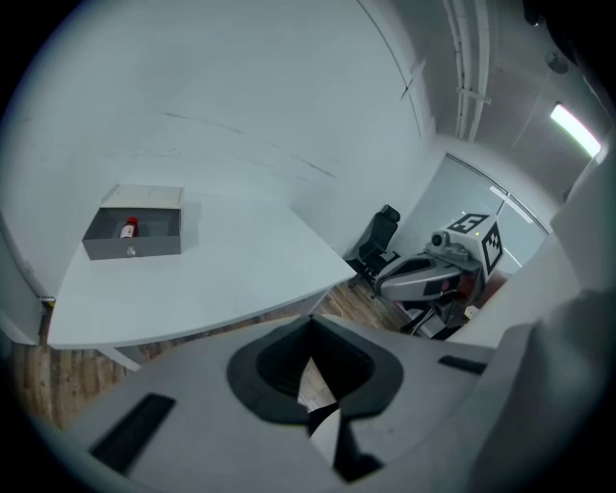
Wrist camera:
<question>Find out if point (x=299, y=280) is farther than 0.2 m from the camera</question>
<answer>Yes.</answer>
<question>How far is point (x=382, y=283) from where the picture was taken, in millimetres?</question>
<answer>Point (x=382, y=283) sits about 158 mm away.</answer>
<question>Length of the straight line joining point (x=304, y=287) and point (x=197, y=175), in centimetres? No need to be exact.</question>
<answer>I'd say 59 cm.</answer>
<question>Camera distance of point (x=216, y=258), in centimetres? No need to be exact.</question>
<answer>32 cm.</answer>
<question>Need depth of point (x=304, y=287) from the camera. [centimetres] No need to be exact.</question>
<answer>About 39 cm.</answer>
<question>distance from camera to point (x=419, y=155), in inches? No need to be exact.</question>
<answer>I'd say 56 in.</answer>
